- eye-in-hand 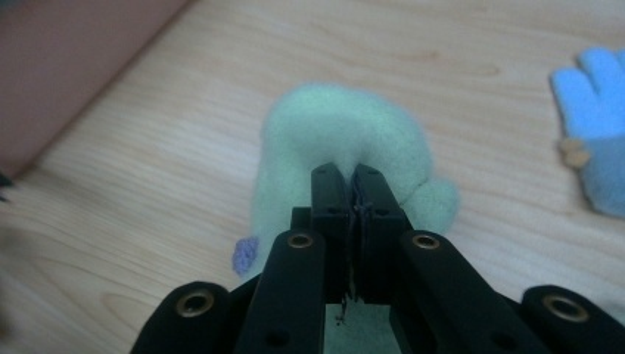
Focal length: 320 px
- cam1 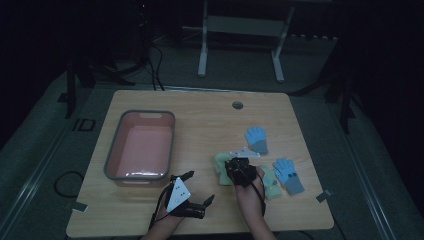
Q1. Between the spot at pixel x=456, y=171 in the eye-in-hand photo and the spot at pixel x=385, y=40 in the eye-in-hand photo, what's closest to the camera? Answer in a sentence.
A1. The spot at pixel x=456, y=171 in the eye-in-hand photo sits closer.

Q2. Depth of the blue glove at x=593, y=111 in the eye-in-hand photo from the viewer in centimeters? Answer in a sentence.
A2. The depth is 18.9 cm.

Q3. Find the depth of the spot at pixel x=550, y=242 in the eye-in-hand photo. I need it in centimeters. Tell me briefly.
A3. Close to 16.1 cm.

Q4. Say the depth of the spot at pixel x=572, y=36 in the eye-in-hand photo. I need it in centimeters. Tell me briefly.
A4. Depth: 23.0 cm.

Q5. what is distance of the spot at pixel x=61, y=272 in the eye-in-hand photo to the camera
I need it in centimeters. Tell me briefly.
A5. Roughly 16.6 cm from the viewpoint.

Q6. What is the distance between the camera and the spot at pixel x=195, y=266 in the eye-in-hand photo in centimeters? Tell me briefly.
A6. Roughly 16.5 cm from the viewpoint.

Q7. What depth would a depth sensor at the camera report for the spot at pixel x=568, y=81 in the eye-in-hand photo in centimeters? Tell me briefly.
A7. Somewhere near 20.3 cm.

